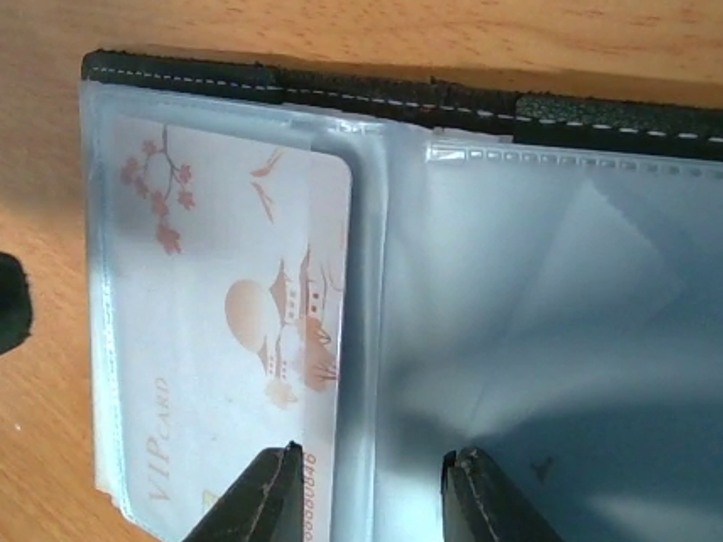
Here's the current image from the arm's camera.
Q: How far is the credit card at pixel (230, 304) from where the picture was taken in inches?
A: about 4.4 in
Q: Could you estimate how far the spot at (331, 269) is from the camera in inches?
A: about 3.8 in
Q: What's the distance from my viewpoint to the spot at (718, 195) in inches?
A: about 2.6 in
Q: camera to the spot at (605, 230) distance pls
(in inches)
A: about 2.8 in
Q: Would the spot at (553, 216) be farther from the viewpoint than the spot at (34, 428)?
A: no
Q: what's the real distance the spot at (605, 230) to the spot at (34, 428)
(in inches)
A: about 7.5 in
